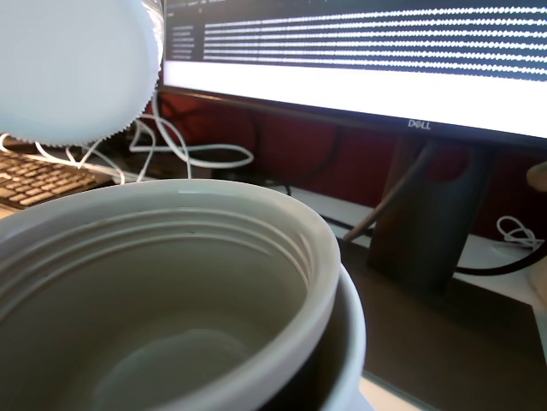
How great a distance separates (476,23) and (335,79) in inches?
3.33

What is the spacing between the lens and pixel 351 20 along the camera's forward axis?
0.19 m

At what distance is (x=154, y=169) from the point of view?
480 millimetres

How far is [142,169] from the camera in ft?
1.54

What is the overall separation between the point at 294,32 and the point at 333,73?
0.158ft

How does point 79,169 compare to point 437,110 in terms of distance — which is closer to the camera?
point 437,110

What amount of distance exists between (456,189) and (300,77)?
153 millimetres

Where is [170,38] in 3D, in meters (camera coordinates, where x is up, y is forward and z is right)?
(0.192, 0.308, -0.115)

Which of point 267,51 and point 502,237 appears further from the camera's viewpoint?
point 502,237

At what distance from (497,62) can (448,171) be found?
0.10m

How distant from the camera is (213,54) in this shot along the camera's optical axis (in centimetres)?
27.4

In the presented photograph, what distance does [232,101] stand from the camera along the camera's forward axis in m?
0.27

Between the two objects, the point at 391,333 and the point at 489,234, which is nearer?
the point at 391,333

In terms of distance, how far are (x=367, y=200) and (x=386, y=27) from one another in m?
0.33

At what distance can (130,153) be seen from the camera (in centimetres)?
51.9

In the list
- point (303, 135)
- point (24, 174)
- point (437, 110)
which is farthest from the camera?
point (303, 135)

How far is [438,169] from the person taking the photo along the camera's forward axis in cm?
23.2

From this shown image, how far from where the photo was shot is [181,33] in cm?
29.6

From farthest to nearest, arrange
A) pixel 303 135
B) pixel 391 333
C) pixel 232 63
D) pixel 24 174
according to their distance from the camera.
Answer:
pixel 303 135
pixel 24 174
pixel 232 63
pixel 391 333

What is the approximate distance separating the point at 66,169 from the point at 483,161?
494mm

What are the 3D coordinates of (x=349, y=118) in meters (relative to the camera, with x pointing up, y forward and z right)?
(0.068, 0.203, 0.052)

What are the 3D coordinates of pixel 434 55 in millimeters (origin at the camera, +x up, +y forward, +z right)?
(91, 162, 91)

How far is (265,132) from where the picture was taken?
544mm
